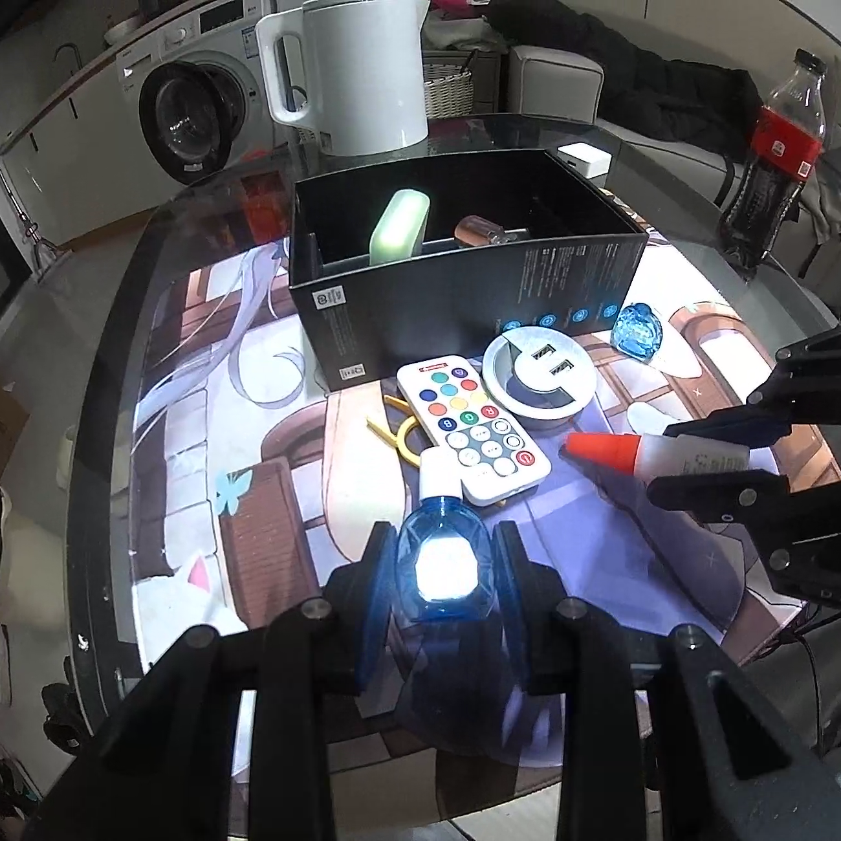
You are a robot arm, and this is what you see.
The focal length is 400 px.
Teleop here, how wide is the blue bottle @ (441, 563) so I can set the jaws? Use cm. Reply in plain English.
To grasp the blue bottle @ (441, 563), the gripper must open about 2.7cm.
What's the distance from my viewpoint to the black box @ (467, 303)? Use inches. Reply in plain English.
The black box @ (467, 303) lies at roughly 7.1in from the camera.
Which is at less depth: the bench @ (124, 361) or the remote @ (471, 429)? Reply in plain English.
Looking at the bench @ (124, 361) and the remote @ (471, 429), the camera sits closer to the remote.
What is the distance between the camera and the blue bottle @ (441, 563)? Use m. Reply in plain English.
From the viewpoint of this photo, the blue bottle @ (441, 563) is 0.110m away.
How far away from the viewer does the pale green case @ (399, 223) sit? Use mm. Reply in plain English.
The pale green case @ (399, 223) appears at a camera distance of 153mm.
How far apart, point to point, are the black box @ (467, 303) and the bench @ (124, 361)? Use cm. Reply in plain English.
The bench @ (124, 361) lies at a distance from the black box @ (467, 303) of about 26.6cm.
